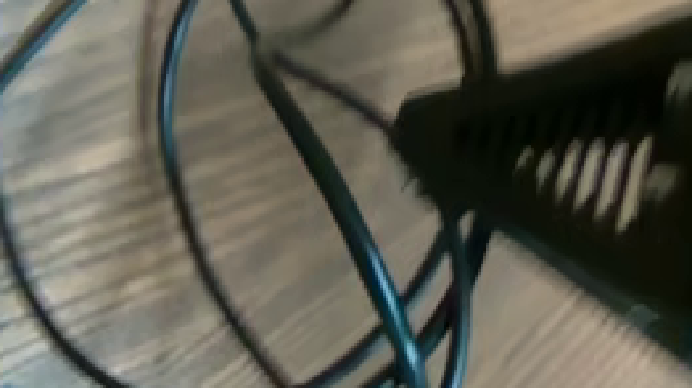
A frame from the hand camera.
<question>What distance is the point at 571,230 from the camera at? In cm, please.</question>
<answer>16.3cm</answer>
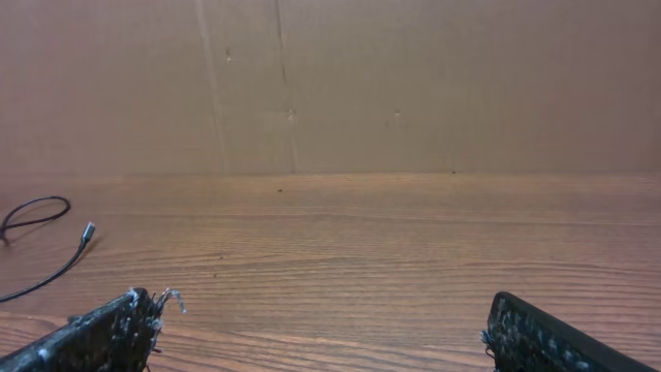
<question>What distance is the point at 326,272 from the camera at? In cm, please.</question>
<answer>39.0cm</answer>
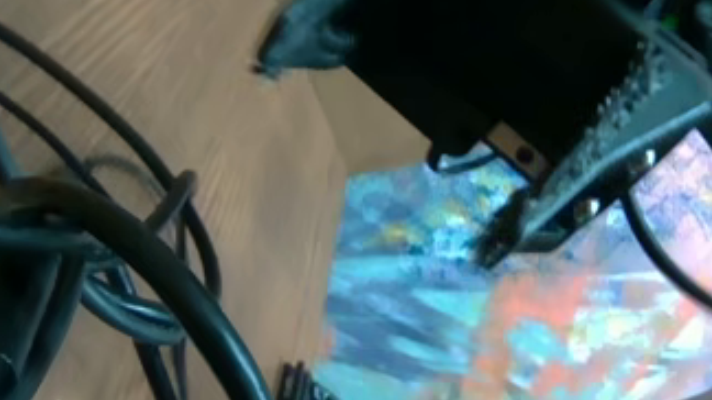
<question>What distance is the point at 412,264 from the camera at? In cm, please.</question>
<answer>112.5cm</answer>
